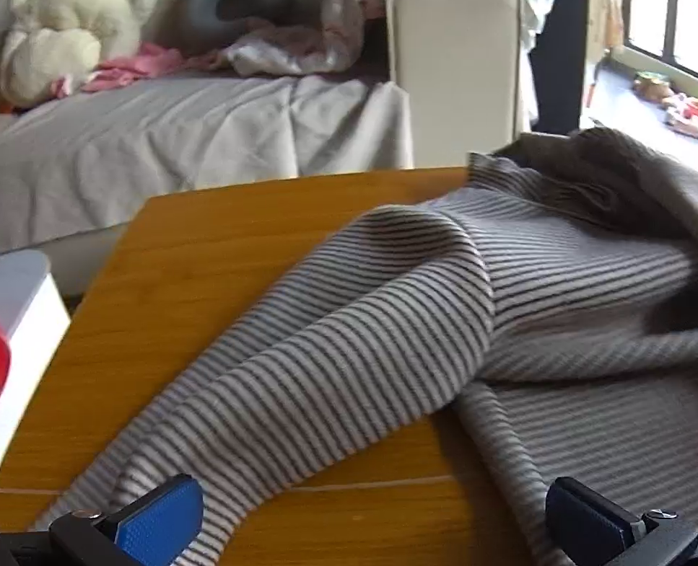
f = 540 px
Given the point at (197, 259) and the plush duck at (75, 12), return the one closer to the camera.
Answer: The point at (197, 259)
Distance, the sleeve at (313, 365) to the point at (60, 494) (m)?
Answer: 0.113 m
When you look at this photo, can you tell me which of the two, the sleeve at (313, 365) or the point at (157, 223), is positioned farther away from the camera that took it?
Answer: The point at (157, 223)
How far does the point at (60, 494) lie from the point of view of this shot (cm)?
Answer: 17.2 cm
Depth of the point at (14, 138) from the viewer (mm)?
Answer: 1077 mm
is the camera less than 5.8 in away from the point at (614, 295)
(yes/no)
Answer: No
